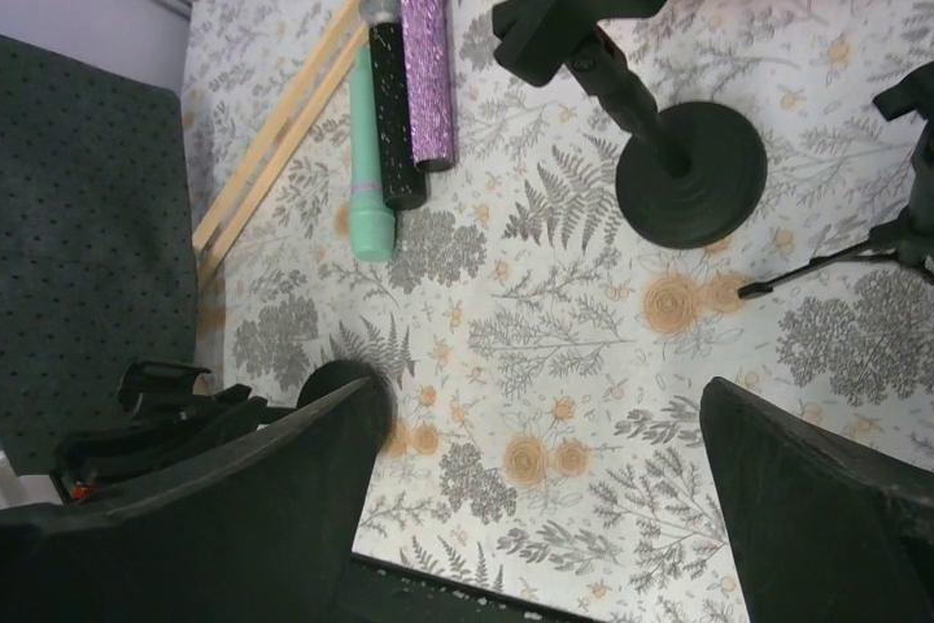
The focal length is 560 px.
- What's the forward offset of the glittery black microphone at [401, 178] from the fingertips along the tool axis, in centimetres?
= 35.2
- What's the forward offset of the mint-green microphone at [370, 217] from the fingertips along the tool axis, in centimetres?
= 32.7
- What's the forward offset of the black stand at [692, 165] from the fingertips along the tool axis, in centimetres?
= 25.4
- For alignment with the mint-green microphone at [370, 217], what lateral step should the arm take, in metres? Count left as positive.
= 0.161
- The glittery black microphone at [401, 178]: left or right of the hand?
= left
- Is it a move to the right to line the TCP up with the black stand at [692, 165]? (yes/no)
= yes
